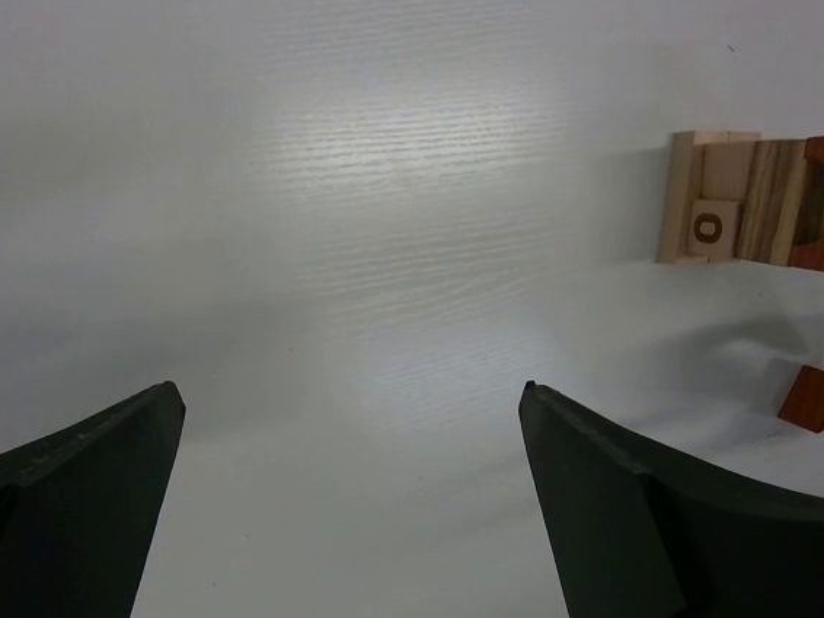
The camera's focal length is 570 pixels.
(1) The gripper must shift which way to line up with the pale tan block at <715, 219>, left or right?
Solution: right
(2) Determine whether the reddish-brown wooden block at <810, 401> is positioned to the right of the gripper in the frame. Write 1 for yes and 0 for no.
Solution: 1
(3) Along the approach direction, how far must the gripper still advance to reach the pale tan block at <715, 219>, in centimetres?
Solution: about 15.8cm
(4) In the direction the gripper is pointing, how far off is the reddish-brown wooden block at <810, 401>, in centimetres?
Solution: about 12.8cm
